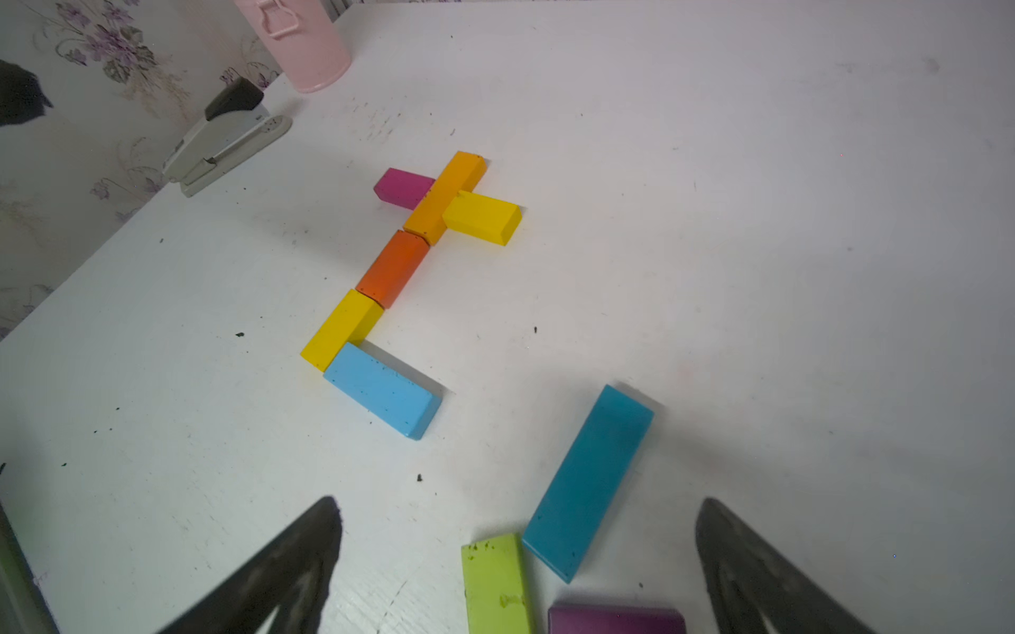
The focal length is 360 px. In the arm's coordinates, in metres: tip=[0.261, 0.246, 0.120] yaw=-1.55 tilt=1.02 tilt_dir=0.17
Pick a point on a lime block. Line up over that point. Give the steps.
Lime block: pixel (495, 581)
Spot straight below the gripper: (558, 528)
Offset right in the picture: about -0.032 m
Offset up in the picture: about -0.020 m
Picture right, in the arm's axes = (cos(yaw), sin(yaw)) = (cos(-1.55), sin(-1.55)) = (0.021, -1.000)
Picture up, in the arm's axes = (-sin(yaw), cos(yaw)) = (1.000, 0.021)
Move = offset right * picture right + offset up * picture up = -0.032 * (0.021, -1.000) + (-0.020) * (1.000, 0.021) = (-0.021, 0.032) m
Target = tip + move = (0.261, 0.246) + (-0.021, 0.032) = (0.240, 0.278) m
Distance to move = sqrt((-0.021)^2 + 0.032^2) = 0.038 m
Already lined up (within 0.02 m)? 0.038 >= 0.02, so no
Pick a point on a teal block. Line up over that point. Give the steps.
Teal block: pixel (590, 477)
Spot straight below the gripper: (558, 528)
Offset right in the picture: about 0.018 m
Offset up in the picture: about 0.023 m
Picture right, in the arm's axes = (cos(yaw), sin(yaw)) = (cos(-1.55), sin(-1.55)) = (0.021, -1.000)
Picture up, in the arm's axes = (-sin(yaw), cos(yaw)) = (1.000, 0.021)
Move = offset right * picture right + offset up * picture up = 0.018 * (0.021, -1.000) + 0.023 * (1.000, 0.021) = (0.023, -0.018) m
Target = tip + move = (0.261, 0.246) + (0.023, -0.018) = (0.284, 0.228) m
Distance to move = sqrt(0.023^2 + (-0.018)^2) = 0.029 m
Already lined up (within 0.02 m)? 0.029 >= 0.02, so no
